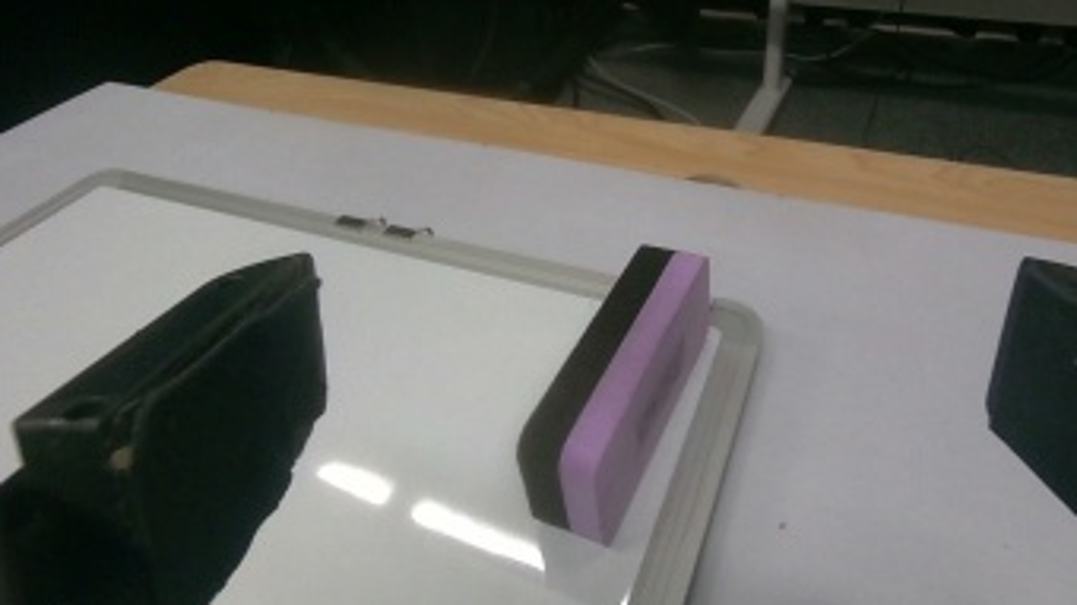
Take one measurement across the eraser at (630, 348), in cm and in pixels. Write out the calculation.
True span: about 11.2 cm
Edges: (550, 524), (676, 251)
Apparent span = sqrt((676 - 550)^2 + (524 - 251)^2) = 301 px
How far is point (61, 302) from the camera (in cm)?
36.4
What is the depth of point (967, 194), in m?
0.423
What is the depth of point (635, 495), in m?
0.249
